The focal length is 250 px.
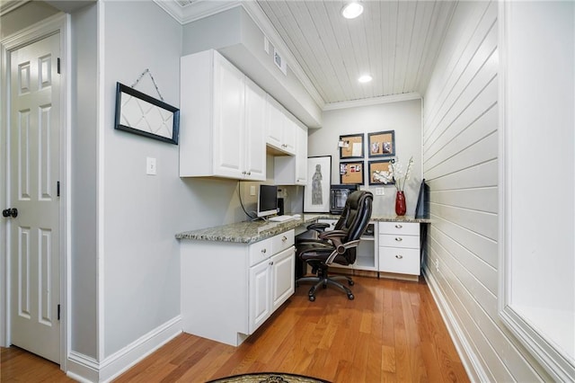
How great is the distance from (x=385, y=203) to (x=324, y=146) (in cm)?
129

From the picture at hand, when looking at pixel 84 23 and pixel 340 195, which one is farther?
pixel 340 195

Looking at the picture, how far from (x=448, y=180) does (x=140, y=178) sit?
92.1 inches

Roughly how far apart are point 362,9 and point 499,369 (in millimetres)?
2333

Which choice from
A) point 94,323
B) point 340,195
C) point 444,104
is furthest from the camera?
point 340,195

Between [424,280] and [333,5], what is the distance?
304 cm

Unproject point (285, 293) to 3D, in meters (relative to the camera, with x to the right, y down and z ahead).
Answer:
(-0.02, 0.92, 2.23)

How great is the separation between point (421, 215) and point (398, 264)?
0.71 metres

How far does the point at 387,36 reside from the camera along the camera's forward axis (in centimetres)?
223

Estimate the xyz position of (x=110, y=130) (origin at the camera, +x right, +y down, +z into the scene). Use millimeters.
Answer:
(-1030, -354, 1437)

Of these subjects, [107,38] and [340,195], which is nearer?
[107,38]

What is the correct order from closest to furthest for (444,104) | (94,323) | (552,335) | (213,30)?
(552,335) < (94,323) < (213,30) < (444,104)

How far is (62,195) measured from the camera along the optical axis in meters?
1.49

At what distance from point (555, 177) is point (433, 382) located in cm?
122

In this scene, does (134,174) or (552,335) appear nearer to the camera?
(552,335)

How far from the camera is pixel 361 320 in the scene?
6.82 feet

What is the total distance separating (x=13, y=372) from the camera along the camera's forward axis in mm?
1465

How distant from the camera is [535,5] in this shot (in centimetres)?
100

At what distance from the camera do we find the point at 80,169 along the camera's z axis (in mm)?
1446

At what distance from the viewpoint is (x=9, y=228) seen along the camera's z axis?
1.74m

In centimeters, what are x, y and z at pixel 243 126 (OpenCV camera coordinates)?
(-38, -57, 217)

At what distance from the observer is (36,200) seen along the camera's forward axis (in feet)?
5.30

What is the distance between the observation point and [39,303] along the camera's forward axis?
5.27 feet
